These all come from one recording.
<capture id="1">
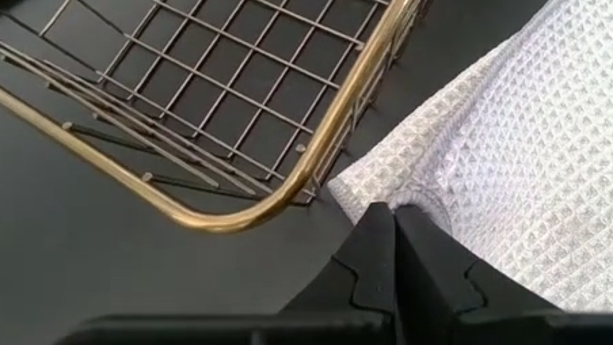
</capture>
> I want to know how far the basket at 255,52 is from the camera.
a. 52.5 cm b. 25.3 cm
b
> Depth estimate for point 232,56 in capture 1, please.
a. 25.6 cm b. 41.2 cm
a
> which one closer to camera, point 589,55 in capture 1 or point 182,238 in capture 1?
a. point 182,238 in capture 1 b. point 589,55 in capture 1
b
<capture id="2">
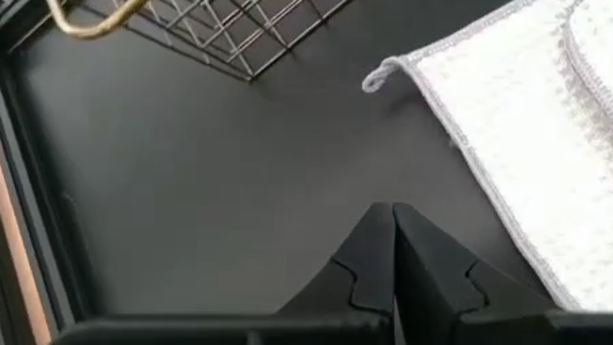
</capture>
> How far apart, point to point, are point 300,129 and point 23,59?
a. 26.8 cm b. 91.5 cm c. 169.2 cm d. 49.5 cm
a
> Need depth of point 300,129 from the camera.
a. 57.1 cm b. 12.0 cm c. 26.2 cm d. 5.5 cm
c
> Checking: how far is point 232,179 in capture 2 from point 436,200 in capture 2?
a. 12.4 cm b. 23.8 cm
a
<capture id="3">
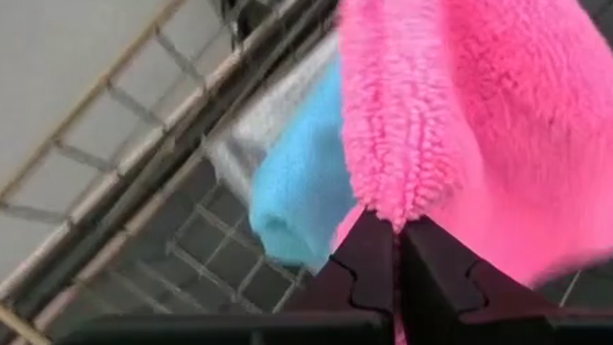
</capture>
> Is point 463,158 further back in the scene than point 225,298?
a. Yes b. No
b
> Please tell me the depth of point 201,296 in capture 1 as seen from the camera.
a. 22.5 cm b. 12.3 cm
a
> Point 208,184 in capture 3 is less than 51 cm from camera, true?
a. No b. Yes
b
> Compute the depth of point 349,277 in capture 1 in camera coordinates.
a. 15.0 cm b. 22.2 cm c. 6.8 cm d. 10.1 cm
c
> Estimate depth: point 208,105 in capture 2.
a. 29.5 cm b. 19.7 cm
a
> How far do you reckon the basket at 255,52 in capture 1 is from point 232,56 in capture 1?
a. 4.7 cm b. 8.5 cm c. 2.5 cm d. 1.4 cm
d
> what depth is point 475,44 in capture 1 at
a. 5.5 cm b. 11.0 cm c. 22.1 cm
c
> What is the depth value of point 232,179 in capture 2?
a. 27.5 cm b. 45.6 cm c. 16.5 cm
a
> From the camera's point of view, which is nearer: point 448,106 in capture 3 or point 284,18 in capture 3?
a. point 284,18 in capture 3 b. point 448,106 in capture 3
b
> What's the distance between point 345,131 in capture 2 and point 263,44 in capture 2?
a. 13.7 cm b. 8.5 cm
b
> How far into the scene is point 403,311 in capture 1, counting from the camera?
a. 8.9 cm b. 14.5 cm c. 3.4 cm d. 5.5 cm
a
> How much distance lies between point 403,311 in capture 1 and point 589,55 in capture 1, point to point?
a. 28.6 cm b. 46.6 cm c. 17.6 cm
c
